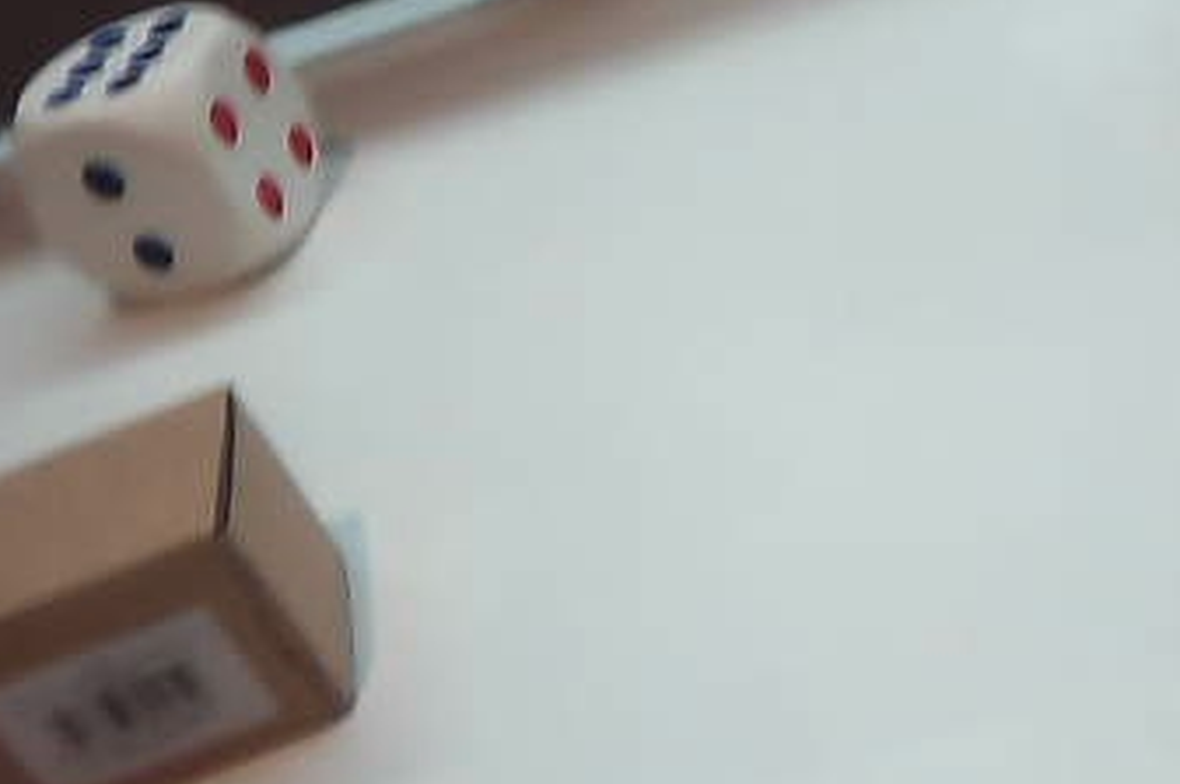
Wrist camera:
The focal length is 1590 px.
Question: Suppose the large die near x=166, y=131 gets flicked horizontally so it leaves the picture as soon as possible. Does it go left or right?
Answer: Left

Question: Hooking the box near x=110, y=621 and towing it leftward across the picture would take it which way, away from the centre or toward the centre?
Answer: Away from the centre

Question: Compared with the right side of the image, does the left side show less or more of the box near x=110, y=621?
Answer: More

